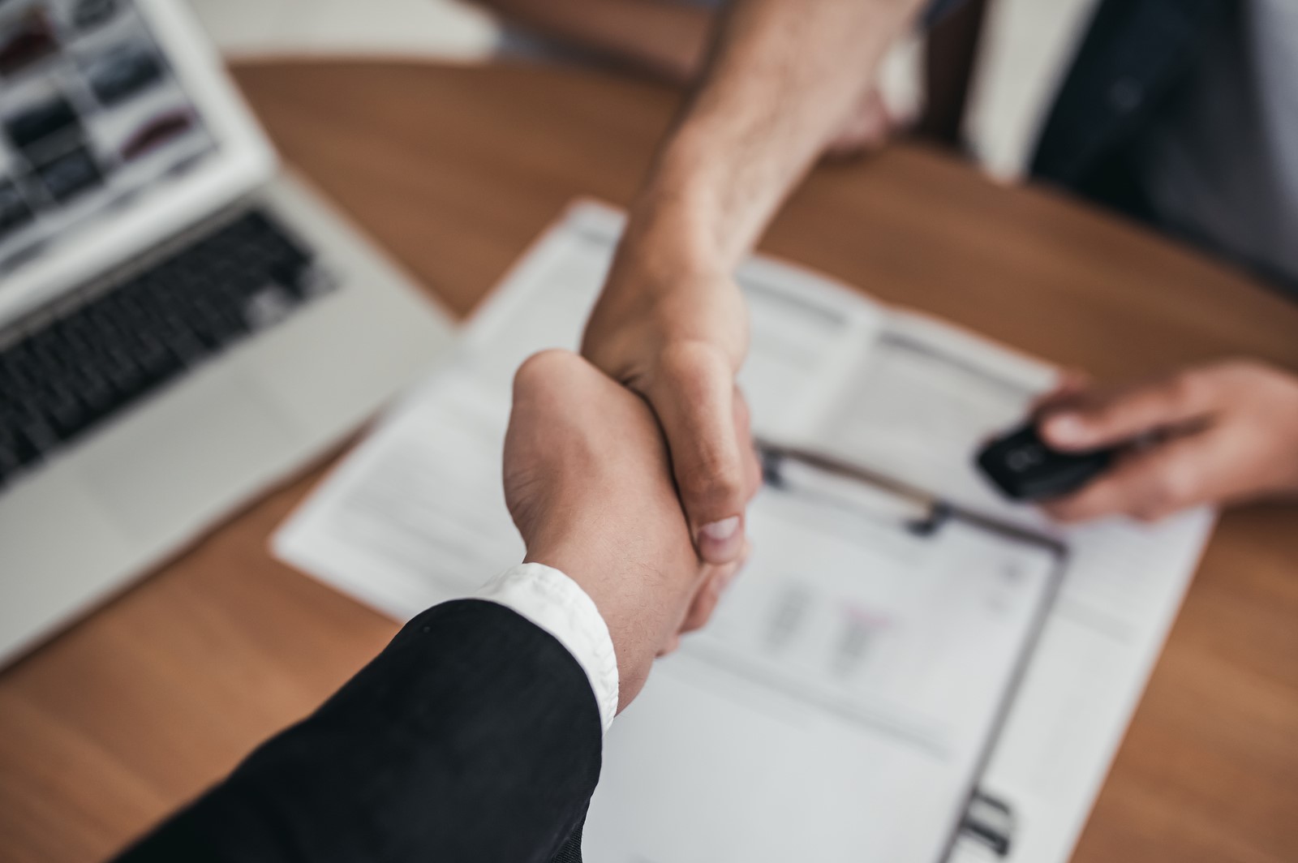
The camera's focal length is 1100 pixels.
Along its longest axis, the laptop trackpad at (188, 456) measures 103 millimeters.
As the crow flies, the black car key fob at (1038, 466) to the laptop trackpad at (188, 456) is 427 millimeters.
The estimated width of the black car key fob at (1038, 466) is 37 millimeters.
